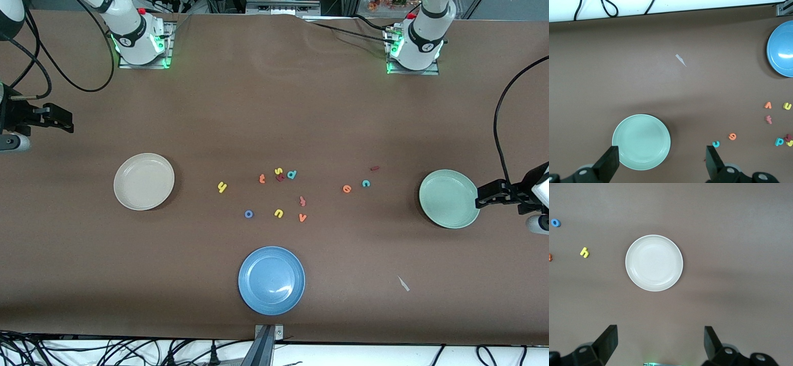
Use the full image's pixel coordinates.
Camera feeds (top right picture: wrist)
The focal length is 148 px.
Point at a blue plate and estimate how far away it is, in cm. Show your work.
Position in the image: (781, 49)
Opposite edges: (779, 25), (779, 73)
Apparent size = 73 - 25 = 48 px
True size ≈ 16.5 cm
Distance from the camera = focal length × true size / apparent size = 148 × 16.5 / 48 = 50.9 cm
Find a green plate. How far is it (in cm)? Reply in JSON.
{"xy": [642, 142], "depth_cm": 52.3}
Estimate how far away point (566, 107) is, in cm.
50.4
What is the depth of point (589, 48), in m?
0.495
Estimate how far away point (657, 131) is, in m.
0.522
